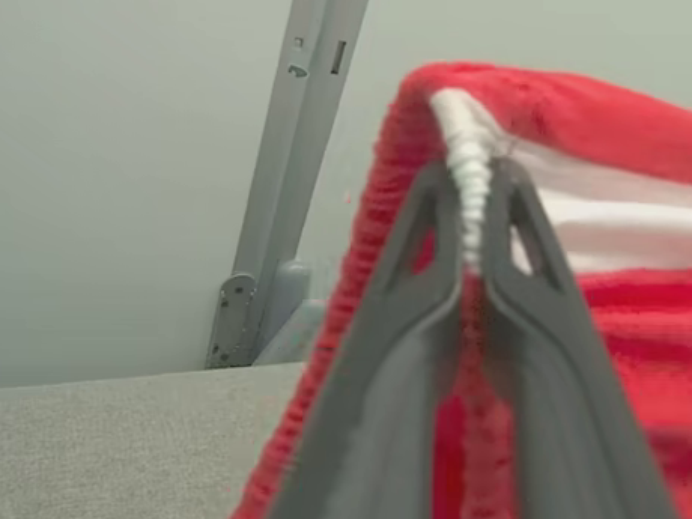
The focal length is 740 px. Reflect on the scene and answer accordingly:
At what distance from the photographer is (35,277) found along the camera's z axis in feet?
2.110

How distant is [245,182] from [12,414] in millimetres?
277

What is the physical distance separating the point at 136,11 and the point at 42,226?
0.194 meters

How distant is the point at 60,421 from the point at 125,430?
32 millimetres

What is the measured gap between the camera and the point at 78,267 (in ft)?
2.120

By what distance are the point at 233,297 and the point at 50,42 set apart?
0.926 feet

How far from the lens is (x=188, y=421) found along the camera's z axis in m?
0.426

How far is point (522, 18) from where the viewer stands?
62.3cm

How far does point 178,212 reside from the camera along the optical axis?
63.8cm

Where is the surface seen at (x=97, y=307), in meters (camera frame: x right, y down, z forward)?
(-0.211, 0.039, 0.678)

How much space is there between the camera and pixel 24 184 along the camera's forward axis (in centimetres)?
59.0

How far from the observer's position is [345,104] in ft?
2.009

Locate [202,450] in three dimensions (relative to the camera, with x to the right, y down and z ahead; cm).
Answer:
(-7.2, 9.7, 41.1)

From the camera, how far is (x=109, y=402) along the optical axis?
0.426m

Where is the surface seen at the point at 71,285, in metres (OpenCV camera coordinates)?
(-0.226, 0.019, 0.657)

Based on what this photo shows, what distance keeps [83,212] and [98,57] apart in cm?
13.4

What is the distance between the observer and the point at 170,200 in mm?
629

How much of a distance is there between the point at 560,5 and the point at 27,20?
0.431 meters
